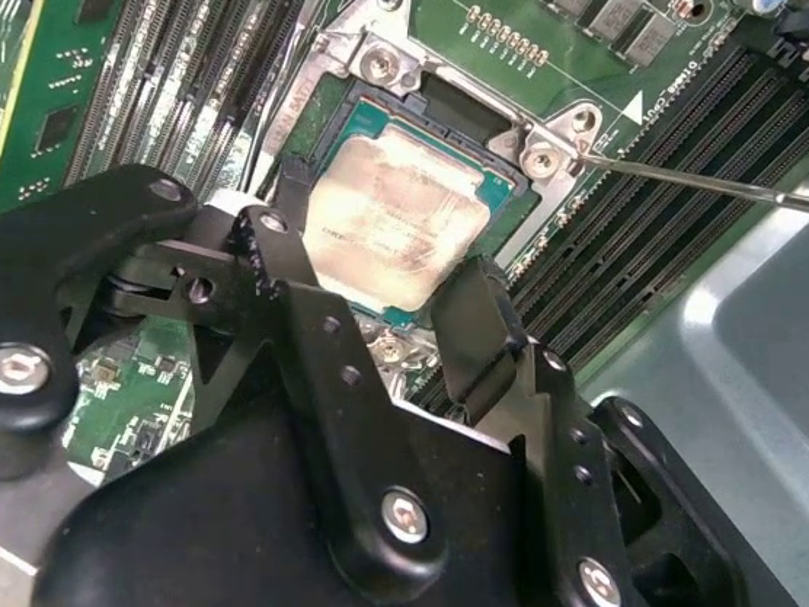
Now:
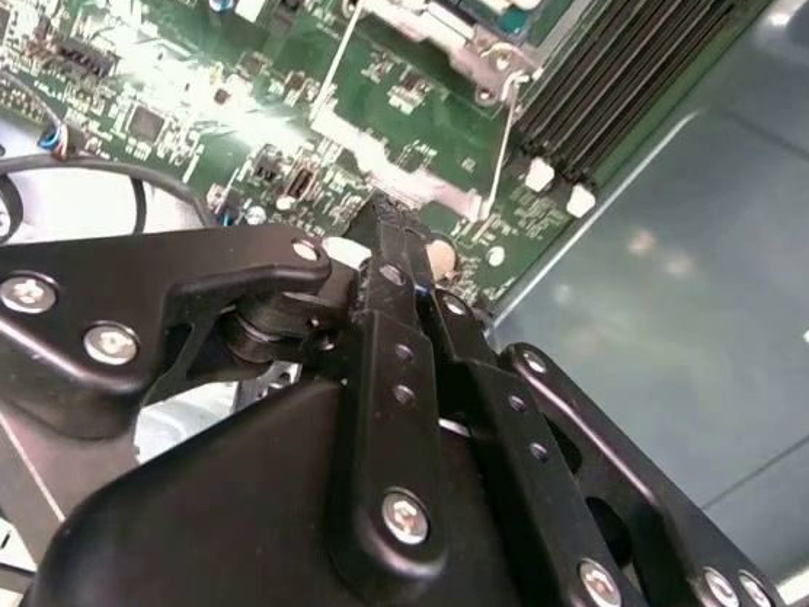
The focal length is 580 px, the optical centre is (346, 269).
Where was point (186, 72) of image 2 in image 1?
hidden
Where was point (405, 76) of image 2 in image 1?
hidden
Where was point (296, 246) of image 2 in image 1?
moved
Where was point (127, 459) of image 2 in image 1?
on the gripper
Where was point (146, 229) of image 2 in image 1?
hidden
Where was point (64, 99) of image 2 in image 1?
out of view
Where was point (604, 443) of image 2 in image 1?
on the gripper
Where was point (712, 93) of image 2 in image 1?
[631, 377]
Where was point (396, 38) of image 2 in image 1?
hidden
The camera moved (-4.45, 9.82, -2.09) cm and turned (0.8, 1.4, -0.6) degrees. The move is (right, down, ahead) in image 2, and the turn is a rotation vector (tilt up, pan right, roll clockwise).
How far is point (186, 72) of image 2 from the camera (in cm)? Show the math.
Same point in image 1: hidden, so can't triangulate
Depth by eye ~ 20.1 cm
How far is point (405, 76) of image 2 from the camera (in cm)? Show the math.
Same point in image 1: hidden, so can't triangulate
Depth by eye ~ 20.3 cm
